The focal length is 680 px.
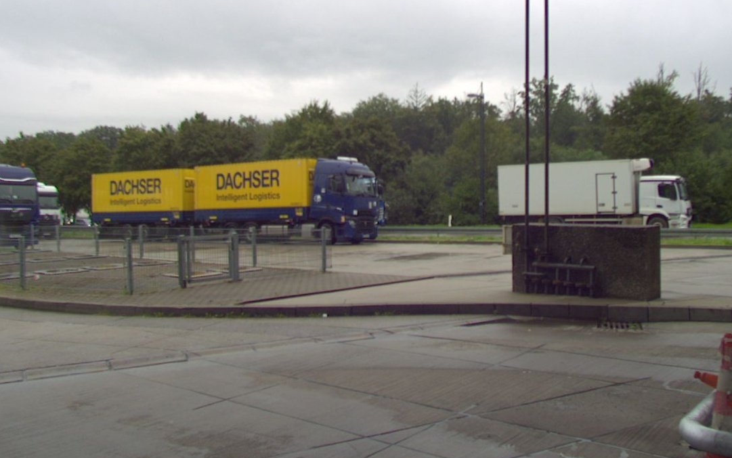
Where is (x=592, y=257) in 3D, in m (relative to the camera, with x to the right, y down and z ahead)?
(3.34, 0.41, 9.94)

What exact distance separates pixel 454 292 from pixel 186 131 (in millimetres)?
53384

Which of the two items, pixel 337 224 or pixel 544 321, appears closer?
pixel 544 321

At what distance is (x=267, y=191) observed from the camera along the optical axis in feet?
108

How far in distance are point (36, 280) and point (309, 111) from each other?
150 ft

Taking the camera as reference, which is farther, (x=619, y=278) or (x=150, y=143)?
(x=150, y=143)

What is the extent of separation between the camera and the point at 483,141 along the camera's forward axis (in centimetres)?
4768

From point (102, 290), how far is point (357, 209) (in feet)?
63.5

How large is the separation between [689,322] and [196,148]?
56001 millimetres

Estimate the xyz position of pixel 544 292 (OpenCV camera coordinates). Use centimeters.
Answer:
(276, 94, 1042)

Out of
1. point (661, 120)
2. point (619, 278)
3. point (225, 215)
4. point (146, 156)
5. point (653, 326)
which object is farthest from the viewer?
point (146, 156)

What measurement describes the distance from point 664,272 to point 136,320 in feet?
25.3

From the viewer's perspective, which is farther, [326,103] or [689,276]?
[326,103]

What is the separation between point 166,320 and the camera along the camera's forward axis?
382 inches

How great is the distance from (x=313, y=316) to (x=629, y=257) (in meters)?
4.57

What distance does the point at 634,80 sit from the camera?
149ft

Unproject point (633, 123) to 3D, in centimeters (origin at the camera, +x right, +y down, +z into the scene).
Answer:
(1776, -680, 4431)

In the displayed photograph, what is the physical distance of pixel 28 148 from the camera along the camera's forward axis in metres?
75.4

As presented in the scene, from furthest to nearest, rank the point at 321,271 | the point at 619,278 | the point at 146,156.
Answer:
the point at 146,156, the point at 321,271, the point at 619,278

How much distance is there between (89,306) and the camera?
415 inches

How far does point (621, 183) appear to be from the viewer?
116 ft

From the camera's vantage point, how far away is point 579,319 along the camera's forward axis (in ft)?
30.2

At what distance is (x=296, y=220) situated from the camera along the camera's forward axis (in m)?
32.1
